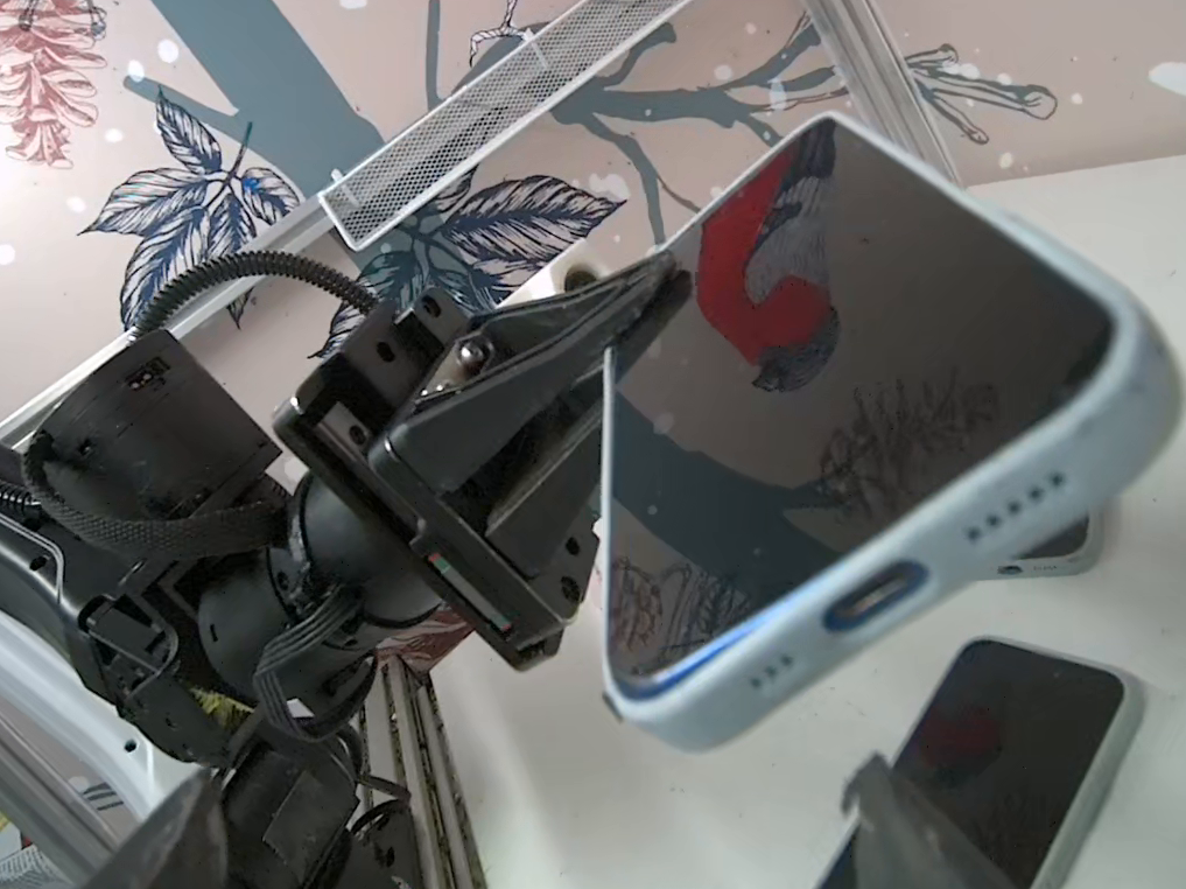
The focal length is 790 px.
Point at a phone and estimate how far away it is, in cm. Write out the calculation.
Position in the image: (899, 391)
Edges: (606, 549), (1057, 245)
Apparent span = sqrt((1057 - 606)**2 + (549 - 245)**2) = 544 px
Actual span ~ 7.2 cm
Depth = focal length * actual span / apparent span = 790 * 7.2 / 544 = 10.5 cm
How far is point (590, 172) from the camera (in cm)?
78.7
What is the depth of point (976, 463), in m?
0.079
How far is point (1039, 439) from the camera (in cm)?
7.5
